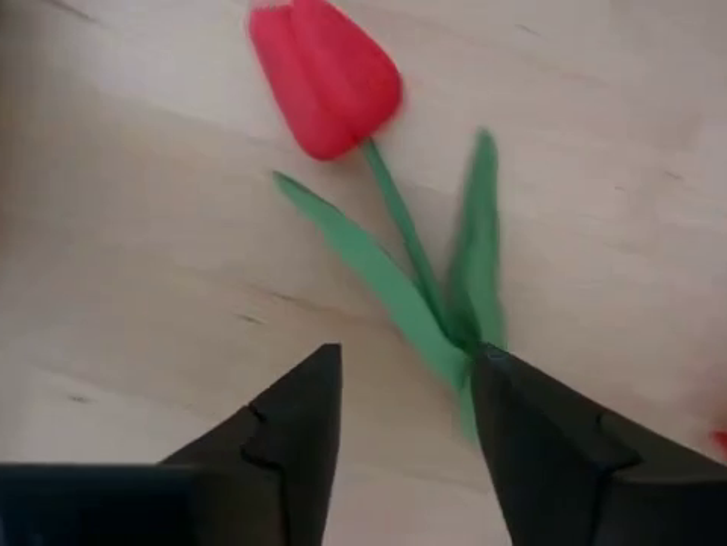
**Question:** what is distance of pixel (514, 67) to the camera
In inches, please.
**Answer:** 6.0 in.

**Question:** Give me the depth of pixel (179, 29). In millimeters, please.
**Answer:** 149 mm.

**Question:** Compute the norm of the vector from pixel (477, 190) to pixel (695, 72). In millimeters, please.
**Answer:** 77 mm.

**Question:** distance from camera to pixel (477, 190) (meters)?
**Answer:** 0.157 m.

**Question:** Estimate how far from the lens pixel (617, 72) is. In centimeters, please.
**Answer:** 15.5 cm.

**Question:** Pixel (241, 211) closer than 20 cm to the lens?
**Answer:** Yes.

